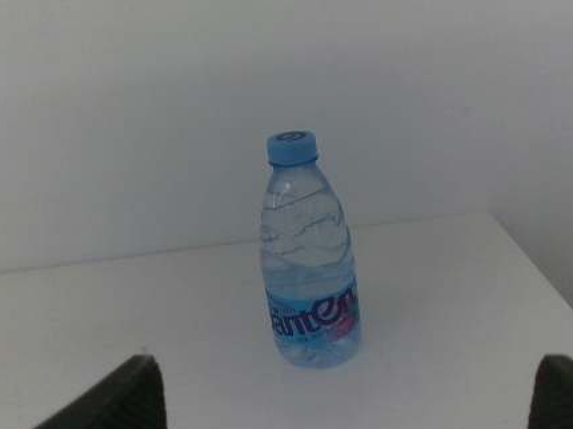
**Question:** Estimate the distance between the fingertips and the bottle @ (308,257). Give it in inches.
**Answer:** The fingertips are 10.9 in from the bottle @ (308,257).

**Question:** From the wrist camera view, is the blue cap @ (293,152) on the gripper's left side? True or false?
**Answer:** true

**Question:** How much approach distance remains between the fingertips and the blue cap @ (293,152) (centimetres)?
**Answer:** About 27.1 cm.

